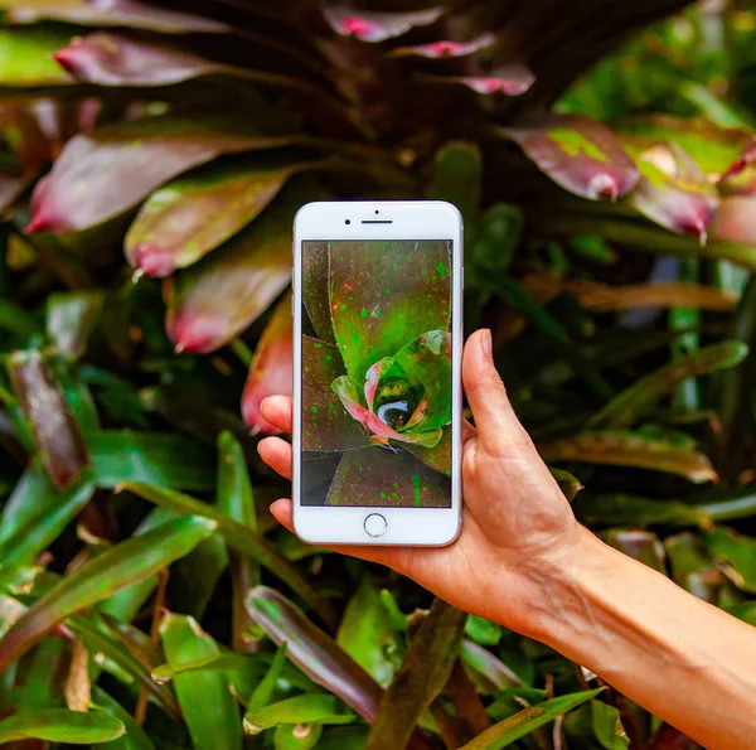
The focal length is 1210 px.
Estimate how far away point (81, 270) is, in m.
0.774
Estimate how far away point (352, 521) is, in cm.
55.4
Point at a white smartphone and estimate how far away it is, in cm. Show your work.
Pixel: (378, 372)
Opposite edges: (376, 543), (378, 201)
Size in pixels = √((378 - 376)² + (543 - 201)²) = 342 px
Physical size ≈ 15.8 cm
Depth = focal length · physical size / size in pixels = 1210 · 15.8 / 342 = 55.9 cm
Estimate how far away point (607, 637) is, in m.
0.506
